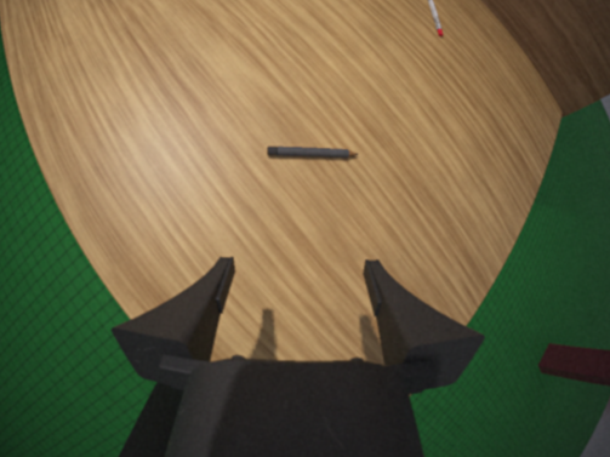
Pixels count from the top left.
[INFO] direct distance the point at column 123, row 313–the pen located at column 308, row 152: 79.8 cm
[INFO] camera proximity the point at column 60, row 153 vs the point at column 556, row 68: the point at column 60, row 153
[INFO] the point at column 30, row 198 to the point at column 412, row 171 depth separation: 36.1 cm
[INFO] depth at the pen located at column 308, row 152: 25.7 cm
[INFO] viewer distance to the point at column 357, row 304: 26.5 cm
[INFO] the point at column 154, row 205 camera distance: 22.5 cm
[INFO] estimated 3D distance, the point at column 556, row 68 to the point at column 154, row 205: 78.3 cm
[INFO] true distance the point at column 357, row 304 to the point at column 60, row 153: 32.4 cm
